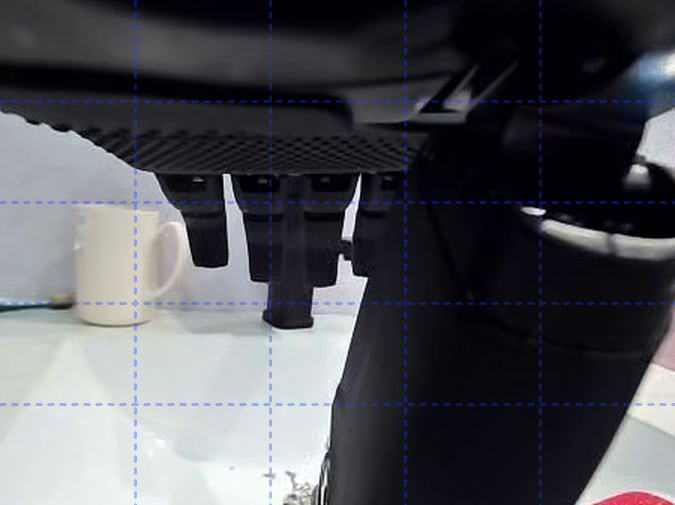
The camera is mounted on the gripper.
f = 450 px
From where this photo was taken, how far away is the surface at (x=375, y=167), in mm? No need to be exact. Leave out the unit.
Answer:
91
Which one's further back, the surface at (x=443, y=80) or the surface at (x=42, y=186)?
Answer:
surface at (x=42, y=186)
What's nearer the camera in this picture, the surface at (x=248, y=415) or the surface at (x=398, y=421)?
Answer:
surface at (x=398, y=421)
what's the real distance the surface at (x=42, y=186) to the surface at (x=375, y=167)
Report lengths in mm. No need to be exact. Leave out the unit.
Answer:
534
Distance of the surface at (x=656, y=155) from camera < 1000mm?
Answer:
Yes.
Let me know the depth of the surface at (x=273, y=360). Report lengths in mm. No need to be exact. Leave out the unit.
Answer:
485
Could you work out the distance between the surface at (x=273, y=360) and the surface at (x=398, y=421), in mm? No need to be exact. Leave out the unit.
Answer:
451
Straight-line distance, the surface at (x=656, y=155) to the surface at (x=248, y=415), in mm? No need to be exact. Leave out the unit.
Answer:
740
